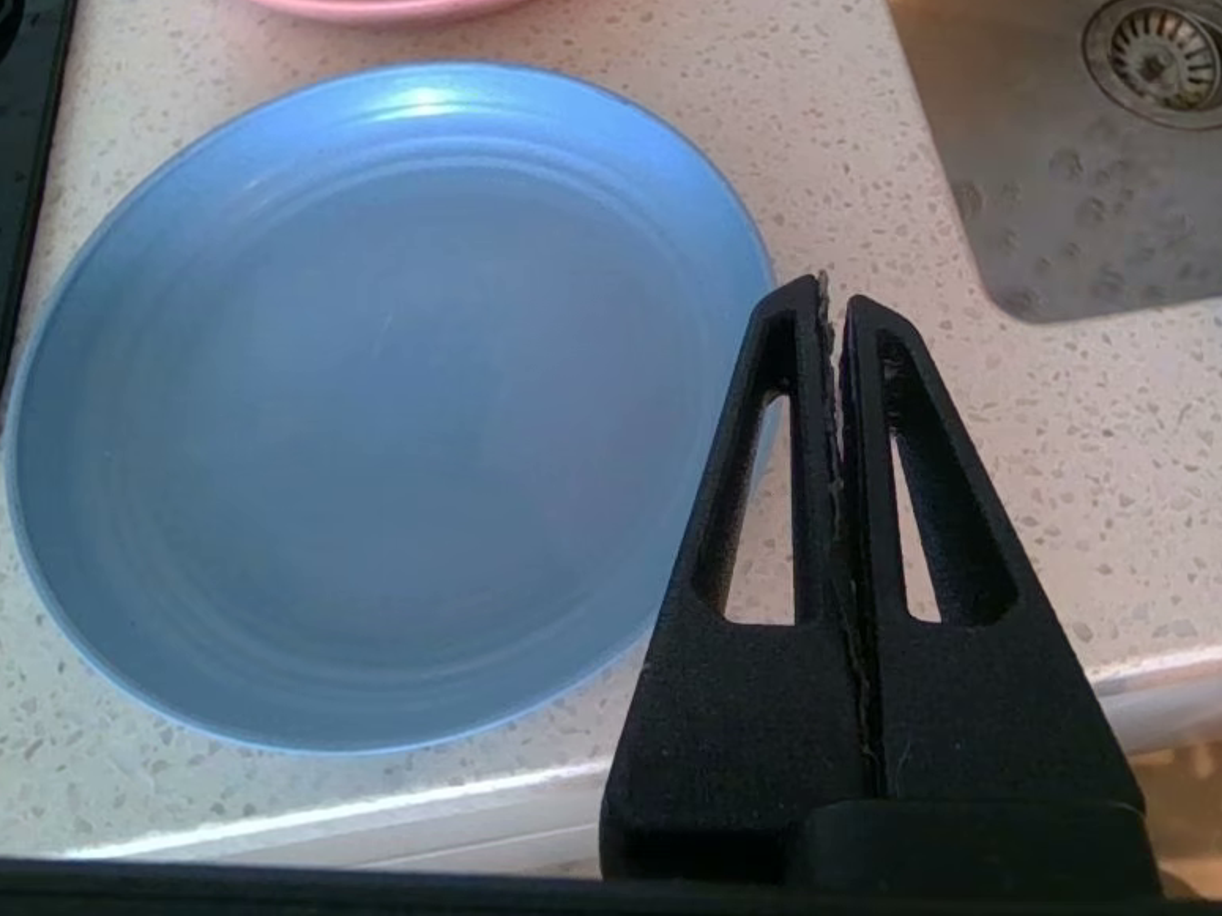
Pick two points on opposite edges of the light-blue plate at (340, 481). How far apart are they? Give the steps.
Real span ≈ 20.4 cm
Endpoints: (248, 742), (488, 65)
Apparent span = sqrt((488 - 248)^2 + (742 - 65)^2) = 718 px
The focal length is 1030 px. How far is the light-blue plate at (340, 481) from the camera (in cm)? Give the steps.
Depth = focal length * real span / apparent span = 1030 * 20.4 / 718 = 29.3 cm
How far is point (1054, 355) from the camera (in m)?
0.304
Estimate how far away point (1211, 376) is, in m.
0.300
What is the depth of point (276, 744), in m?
0.229
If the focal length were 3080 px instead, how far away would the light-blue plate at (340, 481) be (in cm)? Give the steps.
Depth = focal length * real span / apparent span = 3080 * 20.4 / 718 = 87.5 cm
